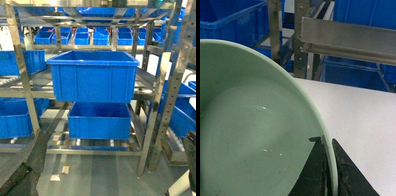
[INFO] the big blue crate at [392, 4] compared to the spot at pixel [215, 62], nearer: spot at pixel [215, 62]
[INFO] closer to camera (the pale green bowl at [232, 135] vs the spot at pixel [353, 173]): spot at pixel [353, 173]
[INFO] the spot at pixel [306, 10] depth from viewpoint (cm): 64
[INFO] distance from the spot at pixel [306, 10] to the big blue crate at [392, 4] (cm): 27
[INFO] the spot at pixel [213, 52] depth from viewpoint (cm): 9
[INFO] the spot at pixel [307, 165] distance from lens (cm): 7
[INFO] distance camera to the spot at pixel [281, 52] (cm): 77
